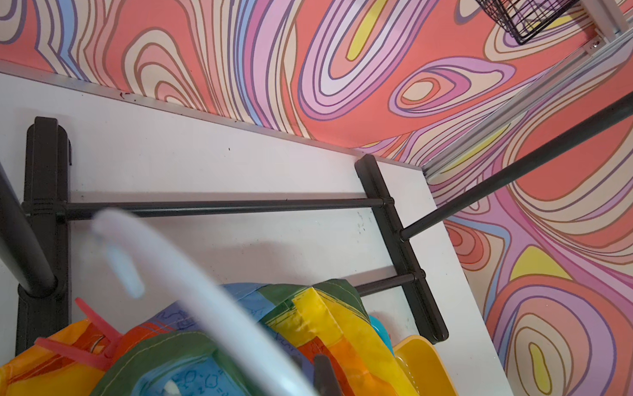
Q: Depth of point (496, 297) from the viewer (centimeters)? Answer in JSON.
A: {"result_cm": 72.8}
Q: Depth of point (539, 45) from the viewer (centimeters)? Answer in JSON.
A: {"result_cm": 61.5}
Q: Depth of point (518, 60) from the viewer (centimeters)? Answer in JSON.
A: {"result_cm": 63.7}
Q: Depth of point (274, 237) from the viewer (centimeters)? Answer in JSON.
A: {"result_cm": 47.6}
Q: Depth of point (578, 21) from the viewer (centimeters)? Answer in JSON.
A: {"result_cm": 58.7}
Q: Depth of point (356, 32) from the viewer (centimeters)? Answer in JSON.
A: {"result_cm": 50.2}
